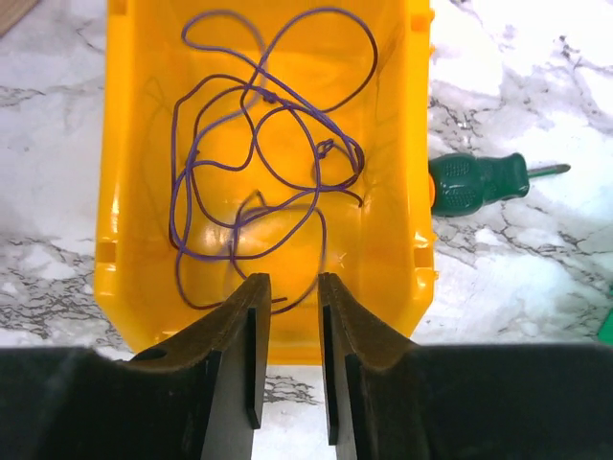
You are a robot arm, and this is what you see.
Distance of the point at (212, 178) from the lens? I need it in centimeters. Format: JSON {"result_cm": 20.7}
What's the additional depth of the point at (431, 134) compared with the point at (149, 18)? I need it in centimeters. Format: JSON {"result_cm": 7.5}
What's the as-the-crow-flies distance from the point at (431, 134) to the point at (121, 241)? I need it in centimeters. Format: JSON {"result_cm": 17.6}
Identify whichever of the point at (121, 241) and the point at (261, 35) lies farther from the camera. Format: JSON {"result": "point at (261, 35)"}
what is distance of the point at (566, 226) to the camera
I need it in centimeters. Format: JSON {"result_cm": 22.6}
